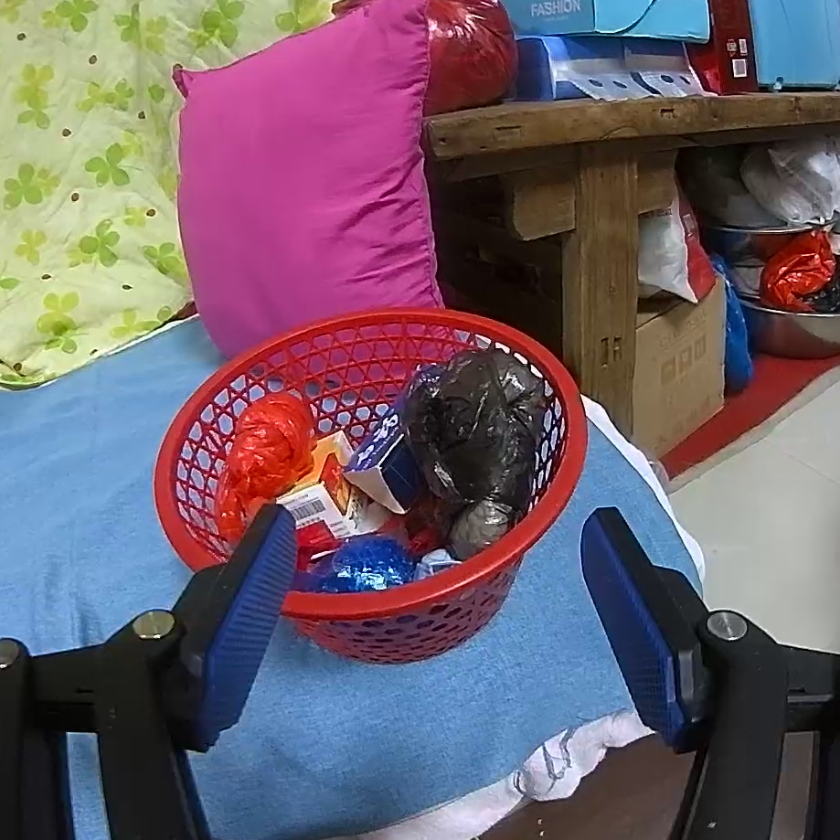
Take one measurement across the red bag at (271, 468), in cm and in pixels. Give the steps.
True span ~ 5.0 cm
Edges: (225, 458), (305, 476)
Span in pixels = sqrt((305 - 225)**2 + (476 - 458)**2) = 82 px
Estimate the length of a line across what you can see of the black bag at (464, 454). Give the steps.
True span ~ 6.8 cm
Edges: (422, 472), (543, 422)
Span in pixels = sqrt((543 - 422)**2 + (472 - 422)**2) = 131 px
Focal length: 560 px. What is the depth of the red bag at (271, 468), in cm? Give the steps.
Distance from the camera = focal length * true span / span in pixels = 560 * 5.0 / 82 = 34.1 cm
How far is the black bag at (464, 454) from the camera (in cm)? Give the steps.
Distance from the camera = focal length * true span / span in pixels = 560 * 6.8 / 131 = 29.1 cm
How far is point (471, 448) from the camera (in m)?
0.268
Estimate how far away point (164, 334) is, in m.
0.865
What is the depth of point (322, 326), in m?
0.395
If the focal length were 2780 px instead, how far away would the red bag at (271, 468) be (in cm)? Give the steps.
Distance from the camera = focal length * true span / span in pixels = 2780 * 5.0 / 82 = 169.5 cm
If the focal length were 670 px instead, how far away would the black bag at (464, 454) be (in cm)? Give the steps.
Distance from the camera = focal length * true span / span in pixels = 670 * 6.8 / 131 = 34.8 cm
